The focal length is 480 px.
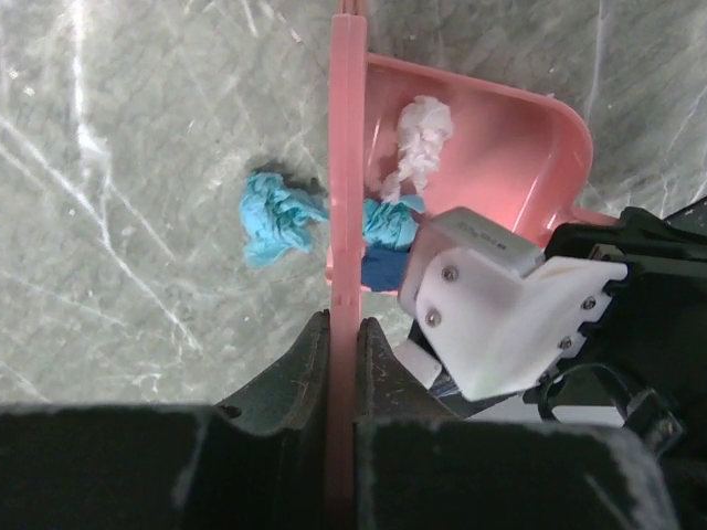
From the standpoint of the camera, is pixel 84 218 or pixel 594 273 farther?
pixel 84 218

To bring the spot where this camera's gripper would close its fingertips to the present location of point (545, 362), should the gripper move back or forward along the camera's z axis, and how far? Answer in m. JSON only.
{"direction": "forward", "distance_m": 0.029}

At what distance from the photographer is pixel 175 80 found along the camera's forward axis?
22.4cm

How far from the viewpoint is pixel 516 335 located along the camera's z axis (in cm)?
15.6

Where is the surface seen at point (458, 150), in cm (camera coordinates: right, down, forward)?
(5.8, -6.3, 26.2)

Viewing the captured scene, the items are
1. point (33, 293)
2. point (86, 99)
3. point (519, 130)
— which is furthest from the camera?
point (33, 293)

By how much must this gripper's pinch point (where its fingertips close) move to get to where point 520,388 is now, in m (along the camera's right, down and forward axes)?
(0.066, 0.030, 0.033)

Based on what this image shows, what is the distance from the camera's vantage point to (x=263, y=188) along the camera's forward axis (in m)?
0.249

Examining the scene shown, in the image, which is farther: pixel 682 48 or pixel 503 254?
pixel 682 48

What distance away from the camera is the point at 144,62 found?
0.217 m

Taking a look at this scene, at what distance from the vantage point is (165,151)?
0.247 m

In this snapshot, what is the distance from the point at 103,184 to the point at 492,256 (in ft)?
0.687

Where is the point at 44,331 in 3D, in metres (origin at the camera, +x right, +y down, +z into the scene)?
(-0.207, 0.045, 0.324)

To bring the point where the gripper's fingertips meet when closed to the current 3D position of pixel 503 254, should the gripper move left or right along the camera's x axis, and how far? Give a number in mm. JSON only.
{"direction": "right", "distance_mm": 49}

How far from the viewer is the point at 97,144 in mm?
241

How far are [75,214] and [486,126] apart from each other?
230 millimetres

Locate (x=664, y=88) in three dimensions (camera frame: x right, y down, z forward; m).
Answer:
(0.169, -0.096, 0.251)

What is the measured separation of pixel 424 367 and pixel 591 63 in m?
0.181

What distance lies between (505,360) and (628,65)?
0.593 feet

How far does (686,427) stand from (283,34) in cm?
21.9

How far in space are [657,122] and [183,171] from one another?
265mm

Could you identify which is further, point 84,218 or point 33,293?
point 33,293

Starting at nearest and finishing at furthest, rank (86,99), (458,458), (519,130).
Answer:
1. (458,458)
2. (86,99)
3. (519,130)

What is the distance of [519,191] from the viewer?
0.927 feet

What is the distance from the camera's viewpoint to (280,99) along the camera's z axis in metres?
0.235

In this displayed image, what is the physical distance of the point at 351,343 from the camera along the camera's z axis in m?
0.115

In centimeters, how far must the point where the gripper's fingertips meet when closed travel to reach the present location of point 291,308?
19.0
